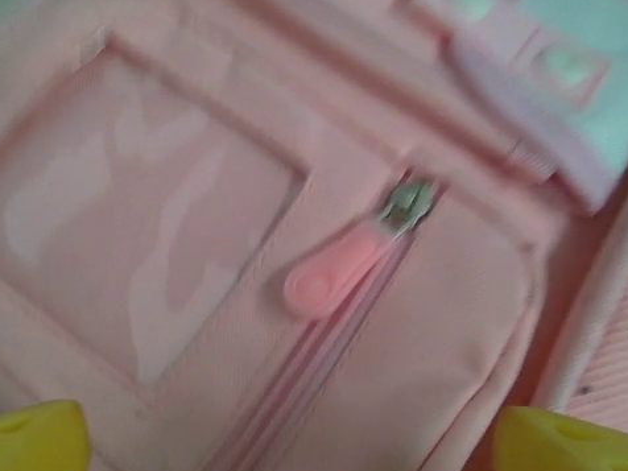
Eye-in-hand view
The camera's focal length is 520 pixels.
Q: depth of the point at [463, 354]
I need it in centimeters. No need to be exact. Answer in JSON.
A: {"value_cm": 12}
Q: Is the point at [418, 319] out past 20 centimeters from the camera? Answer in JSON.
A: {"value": false}
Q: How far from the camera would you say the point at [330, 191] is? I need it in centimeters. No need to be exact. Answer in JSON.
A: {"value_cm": 13}
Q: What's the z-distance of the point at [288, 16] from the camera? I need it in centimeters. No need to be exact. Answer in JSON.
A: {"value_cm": 15}
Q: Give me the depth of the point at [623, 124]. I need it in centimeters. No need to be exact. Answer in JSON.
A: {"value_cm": 15}
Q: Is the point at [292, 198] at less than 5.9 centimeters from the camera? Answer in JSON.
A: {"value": false}
